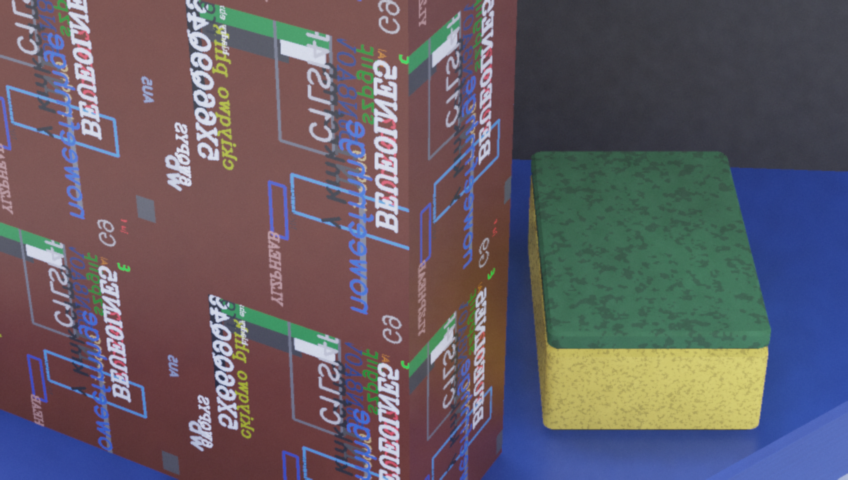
**Question:** Tell me the width of the sponge near (644, 293) in the real world. In centimeters, please.
**Answer:** 6.8 centimetres

